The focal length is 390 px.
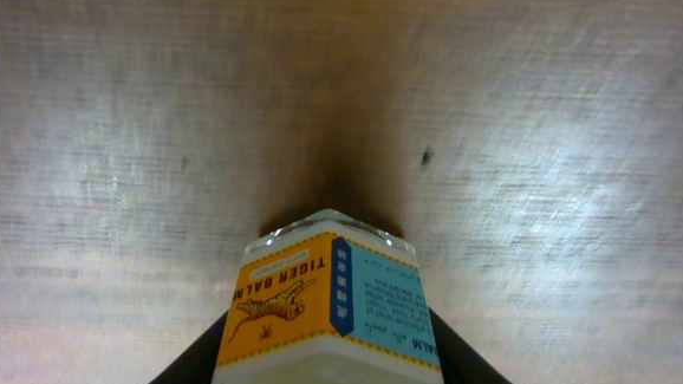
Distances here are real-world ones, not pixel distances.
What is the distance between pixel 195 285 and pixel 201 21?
2.79 inches

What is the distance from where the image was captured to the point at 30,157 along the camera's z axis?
7.9 centimetres

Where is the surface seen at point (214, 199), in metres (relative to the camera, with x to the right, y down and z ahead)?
(-0.028, 0.002, 0.085)

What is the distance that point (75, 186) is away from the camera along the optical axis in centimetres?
8.3

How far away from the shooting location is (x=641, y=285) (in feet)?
0.333

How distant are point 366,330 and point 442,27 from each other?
0.167 ft

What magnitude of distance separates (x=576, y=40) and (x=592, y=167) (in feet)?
0.092

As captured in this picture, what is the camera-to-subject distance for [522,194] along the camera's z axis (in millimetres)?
83

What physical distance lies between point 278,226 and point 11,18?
0.061 m

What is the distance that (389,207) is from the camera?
0.282 ft

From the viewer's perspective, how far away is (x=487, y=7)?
61 mm

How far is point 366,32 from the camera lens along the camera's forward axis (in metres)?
0.063

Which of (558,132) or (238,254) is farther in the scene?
(238,254)

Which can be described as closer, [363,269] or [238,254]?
[363,269]

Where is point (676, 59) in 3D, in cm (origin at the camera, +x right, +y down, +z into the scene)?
(5.7, -2.2, 6.6)

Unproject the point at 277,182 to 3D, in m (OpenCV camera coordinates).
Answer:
(-0.014, -0.002, 0.082)

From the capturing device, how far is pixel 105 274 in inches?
4.03

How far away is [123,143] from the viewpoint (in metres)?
0.076

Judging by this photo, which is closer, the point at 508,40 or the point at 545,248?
the point at 508,40

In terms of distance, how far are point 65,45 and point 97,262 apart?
59mm
